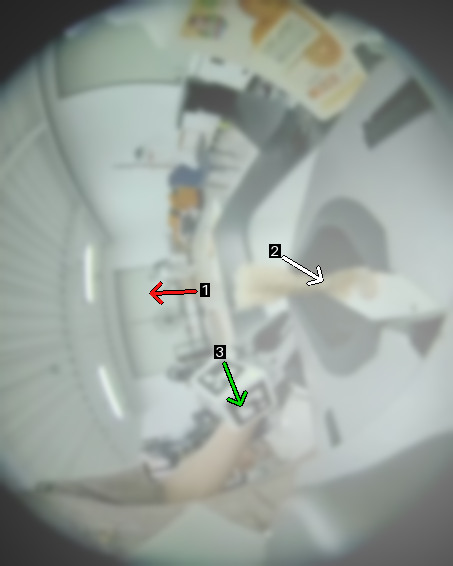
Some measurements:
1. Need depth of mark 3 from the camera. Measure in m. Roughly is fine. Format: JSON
{"result_m": 0.1}
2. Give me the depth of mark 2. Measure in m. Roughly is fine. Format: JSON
{"result_m": 0.1}
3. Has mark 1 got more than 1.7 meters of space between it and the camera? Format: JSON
{"result": true}
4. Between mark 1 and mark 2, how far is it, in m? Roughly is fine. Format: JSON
{"result_m": 4.5}
